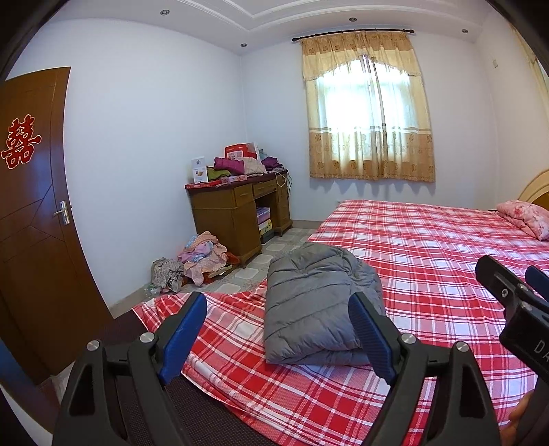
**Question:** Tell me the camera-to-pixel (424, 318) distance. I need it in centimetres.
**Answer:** 36.2

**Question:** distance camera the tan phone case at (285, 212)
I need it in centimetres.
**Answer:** Not in the image

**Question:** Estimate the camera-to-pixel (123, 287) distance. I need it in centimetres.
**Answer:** 138.2

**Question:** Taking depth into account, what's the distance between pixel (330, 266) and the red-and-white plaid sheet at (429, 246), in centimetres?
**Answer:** 48.9

